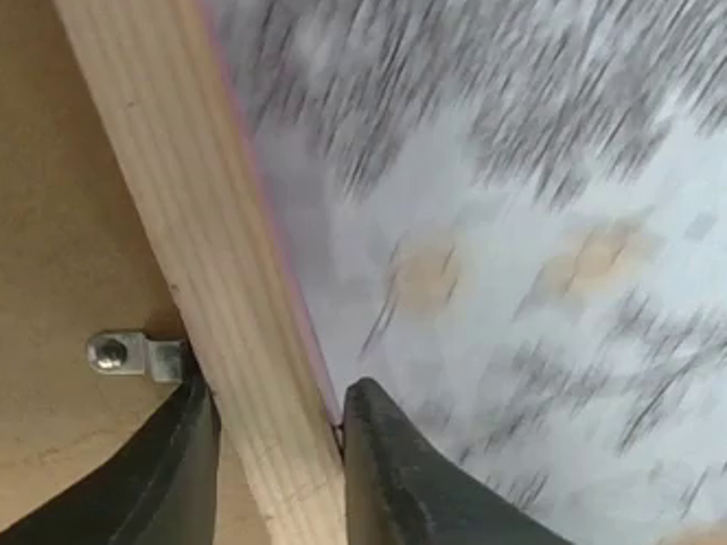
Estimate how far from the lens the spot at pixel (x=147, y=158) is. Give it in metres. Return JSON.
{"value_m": 0.129}
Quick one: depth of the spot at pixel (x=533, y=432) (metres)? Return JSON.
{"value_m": 0.182}
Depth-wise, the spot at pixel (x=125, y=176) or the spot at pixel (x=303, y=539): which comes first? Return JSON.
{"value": "spot at pixel (x=125, y=176)"}
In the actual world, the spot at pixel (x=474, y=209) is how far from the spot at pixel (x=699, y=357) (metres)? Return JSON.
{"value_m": 0.055}
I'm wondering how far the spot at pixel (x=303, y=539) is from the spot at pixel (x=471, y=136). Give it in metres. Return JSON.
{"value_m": 0.073}
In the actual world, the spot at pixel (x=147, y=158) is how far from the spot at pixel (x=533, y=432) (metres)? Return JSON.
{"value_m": 0.093}
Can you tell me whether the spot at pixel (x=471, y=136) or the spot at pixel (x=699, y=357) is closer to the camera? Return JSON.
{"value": "spot at pixel (x=471, y=136)"}
